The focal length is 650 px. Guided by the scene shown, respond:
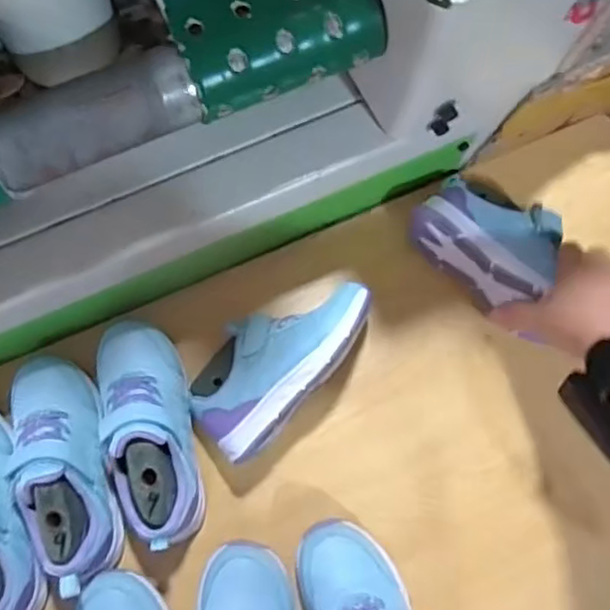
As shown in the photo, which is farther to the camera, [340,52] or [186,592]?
[186,592]

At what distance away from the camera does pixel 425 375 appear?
612 millimetres

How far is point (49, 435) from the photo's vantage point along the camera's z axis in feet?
1.708

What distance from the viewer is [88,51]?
1.660ft

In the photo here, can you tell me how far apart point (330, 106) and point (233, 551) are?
0.365 metres

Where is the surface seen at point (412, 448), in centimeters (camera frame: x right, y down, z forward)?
(9.0, 12.1, 60.1)

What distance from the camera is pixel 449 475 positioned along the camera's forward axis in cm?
59.7

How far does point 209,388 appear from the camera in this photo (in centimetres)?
56.0

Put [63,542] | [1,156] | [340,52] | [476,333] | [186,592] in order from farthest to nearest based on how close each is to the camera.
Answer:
[476,333] → [186,592] → [63,542] → [340,52] → [1,156]

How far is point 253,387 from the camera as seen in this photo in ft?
1.785

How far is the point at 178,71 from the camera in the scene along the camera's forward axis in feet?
1.335

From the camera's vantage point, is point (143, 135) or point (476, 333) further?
point (476, 333)

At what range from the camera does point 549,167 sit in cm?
68.1

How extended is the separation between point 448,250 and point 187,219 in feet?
0.780

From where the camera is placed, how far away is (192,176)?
20.25 inches

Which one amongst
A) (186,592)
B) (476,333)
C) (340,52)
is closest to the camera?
(340,52)

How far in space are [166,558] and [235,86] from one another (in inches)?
15.37

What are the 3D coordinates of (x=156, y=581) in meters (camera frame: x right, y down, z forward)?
(-0.125, 0.223, 0.558)

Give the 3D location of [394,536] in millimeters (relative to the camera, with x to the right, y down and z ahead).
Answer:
(71, 189, 588)

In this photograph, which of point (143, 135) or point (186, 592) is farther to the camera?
point (186, 592)

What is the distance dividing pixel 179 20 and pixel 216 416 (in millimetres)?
314

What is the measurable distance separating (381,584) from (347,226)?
1.012ft

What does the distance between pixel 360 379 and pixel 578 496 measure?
0.196 m
